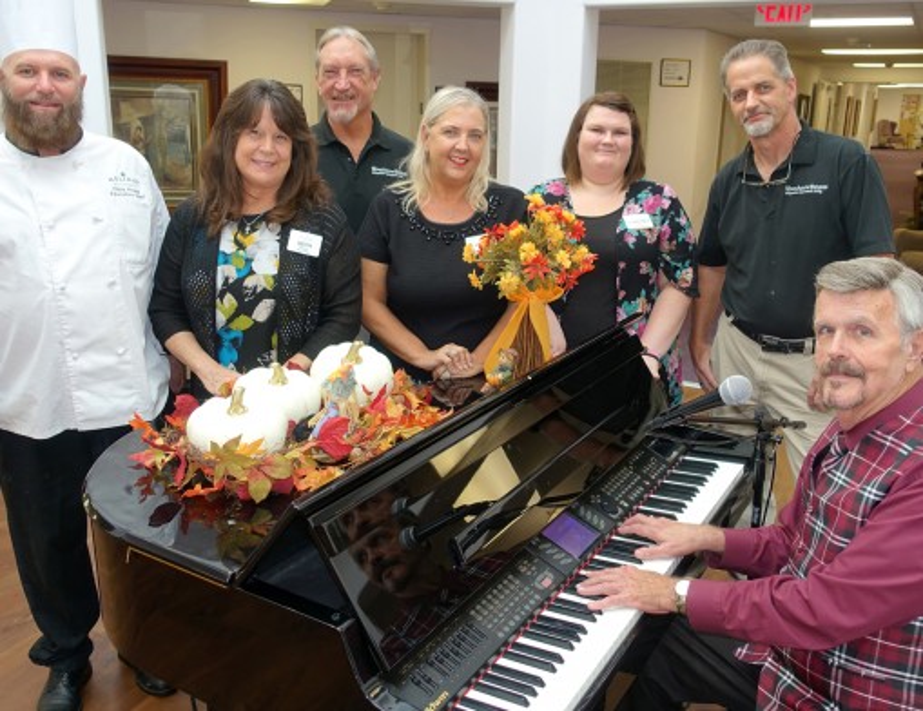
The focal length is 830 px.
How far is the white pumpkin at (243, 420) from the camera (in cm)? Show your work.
Edge pixels: (186, 424), (288, 423)
Actual size across the view ≈ 19.5 cm
Size in pixels = sqrt((288 - 186)^2 + (424 - 423)^2) = 102 px
Distance = focal length * actual size / size in pixels = 830 * 19.5 / 102 = 158.7 cm
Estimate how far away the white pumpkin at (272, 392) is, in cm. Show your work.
Edge pixels: (238, 377), (320, 404)
Actual size across the view ≈ 17.8 cm
Size in pixels = sqrt((320 - 238)^2 + (404 - 377)^2) = 86 px
Distance = focal length * actual size / size in pixels = 830 * 17.8 / 86 = 171.8 cm
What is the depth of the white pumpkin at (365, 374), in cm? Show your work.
Edge pixels: (309, 371), (393, 371)
Actual size across the view ≈ 18.3 cm
Size in pixels = 393 - 309 = 84 px
Distance = focal length * actual size / size in pixels = 830 * 18.3 / 84 = 180.8 cm
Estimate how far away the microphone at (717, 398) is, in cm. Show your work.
Edge pixels: (647, 425), (753, 396)
Actual size across the view ≈ 26.5 cm
Size in pixels = sqrt((753 - 647)^2 + (425 - 396)^2) = 110 px
Distance = focal length * actual size / size in pixels = 830 * 26.5 / 110 = 200.0 cm
